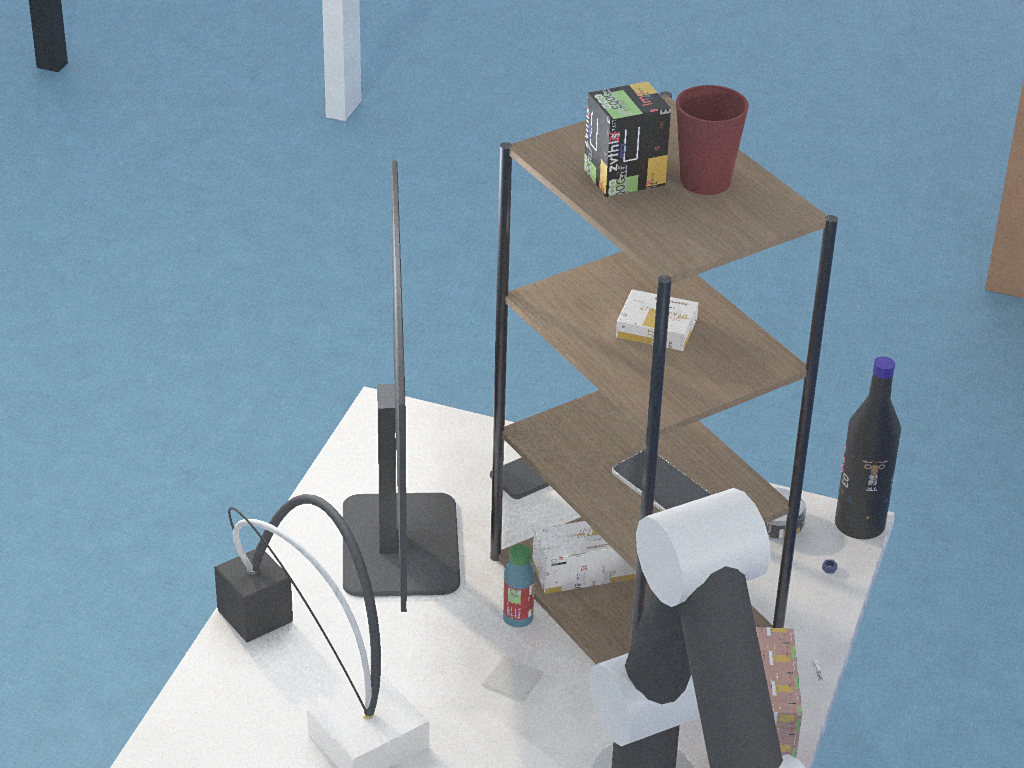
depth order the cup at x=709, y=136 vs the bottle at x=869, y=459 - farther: The bottle
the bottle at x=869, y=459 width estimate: 0.07 meters
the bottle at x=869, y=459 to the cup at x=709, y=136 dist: 0.73 meters
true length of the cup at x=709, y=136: 0.13 meters
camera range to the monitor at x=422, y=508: 3.42 meters
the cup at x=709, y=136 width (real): 0.08 meters
